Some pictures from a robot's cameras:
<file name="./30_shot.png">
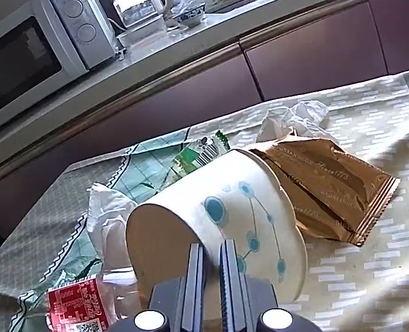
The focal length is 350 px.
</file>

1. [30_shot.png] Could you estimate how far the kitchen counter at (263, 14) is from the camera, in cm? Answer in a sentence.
From the look of it, the kitchen counter at (263, 14) is 66.8 centimeters from the camera.
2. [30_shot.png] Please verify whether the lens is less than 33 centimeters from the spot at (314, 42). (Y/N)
N
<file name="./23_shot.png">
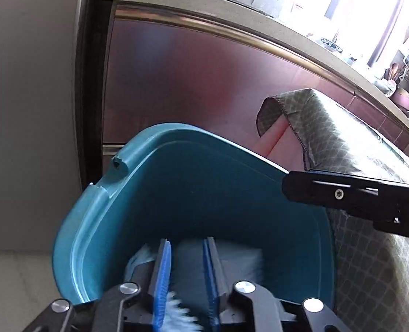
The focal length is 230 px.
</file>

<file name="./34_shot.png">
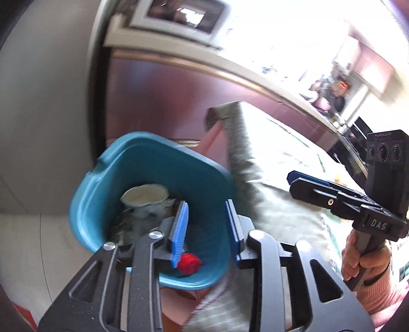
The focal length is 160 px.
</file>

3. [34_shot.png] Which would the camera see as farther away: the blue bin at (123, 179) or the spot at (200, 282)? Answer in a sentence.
Between the blue bin at (123, 179) and the spot at (200, 282), the one lying at greater depth is the blue bin at (123, 179).
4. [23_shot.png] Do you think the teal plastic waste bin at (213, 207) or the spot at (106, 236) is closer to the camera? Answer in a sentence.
The nearer to the camera, of the teal plastic waste bin at (213, 207) and the spot at (106, 236), is the spot at (106, 236).
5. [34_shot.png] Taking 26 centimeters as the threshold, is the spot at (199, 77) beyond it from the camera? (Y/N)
Y
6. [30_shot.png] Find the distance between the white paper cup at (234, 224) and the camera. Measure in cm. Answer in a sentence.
The z-distance from the camera to the white paper cup at (234, 224) is 13.4 centimeters.
